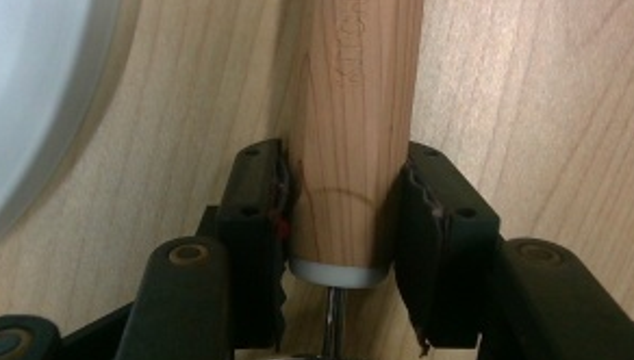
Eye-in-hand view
the surface at (337, 137) z distance from camera: 8.2 centimetres
distance from camera to the surface at (257, 196): 7.7 centimetres
the surface at (517, 152) rearward offset from the surface at (200, 263): 4.2 centimetres
the surface at (433, 291) camera distance: 7.5 centimetres
camera depth of the surface at (361, 211): 8.5 centimetres
the surface at (517, 152) / the surface at (209, 261) distance: 7.7 centimetres
the surface at (209, 261) depth estimate: 6.9 centimetres
